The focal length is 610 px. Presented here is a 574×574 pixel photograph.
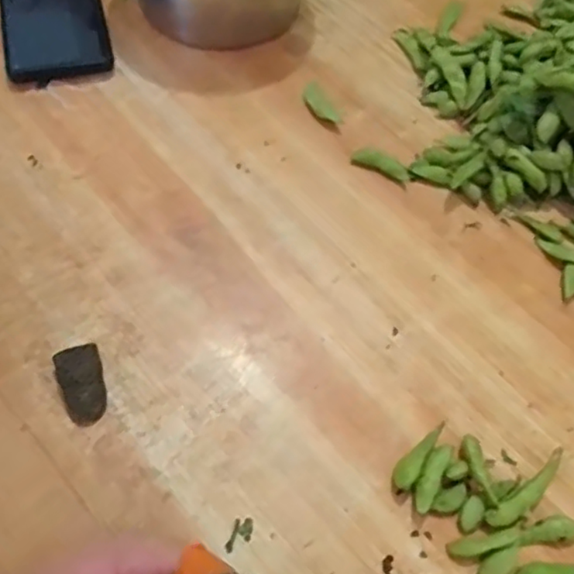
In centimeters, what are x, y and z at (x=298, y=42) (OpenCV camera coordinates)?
(0.8, -18.9, 48.5)

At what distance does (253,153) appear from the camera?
421 mm

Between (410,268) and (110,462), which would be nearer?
(110,462)

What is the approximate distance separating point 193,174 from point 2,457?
211mm

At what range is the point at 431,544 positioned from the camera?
30.8cm

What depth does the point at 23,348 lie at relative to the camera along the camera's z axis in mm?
328

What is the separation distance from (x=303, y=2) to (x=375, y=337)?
0.981ft

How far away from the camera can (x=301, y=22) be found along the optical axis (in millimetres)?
496

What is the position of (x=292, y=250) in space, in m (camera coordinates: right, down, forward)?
(0.003, -0.023, 0.386)

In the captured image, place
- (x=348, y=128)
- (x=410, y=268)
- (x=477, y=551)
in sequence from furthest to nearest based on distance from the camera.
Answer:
(x=348, y=128)
(x=410, y=268)
(x=477, y=551)

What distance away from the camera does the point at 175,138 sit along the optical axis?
421 millimetres

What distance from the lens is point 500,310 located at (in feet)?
1.262

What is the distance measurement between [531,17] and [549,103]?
0.516 feet

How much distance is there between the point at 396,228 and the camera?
40.5cm

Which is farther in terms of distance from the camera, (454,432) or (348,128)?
(348,128)

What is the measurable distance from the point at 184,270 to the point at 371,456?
152 millimetres

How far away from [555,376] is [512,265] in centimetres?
7.5

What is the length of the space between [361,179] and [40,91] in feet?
0.767

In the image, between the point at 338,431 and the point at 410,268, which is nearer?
the point at 338,431

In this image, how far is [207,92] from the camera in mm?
445

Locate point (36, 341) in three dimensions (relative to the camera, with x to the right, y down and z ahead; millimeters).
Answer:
(-141, 31, 331)

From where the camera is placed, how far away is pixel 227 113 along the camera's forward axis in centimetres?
43.7

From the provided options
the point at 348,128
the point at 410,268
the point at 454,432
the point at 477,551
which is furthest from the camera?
the point at 348,128
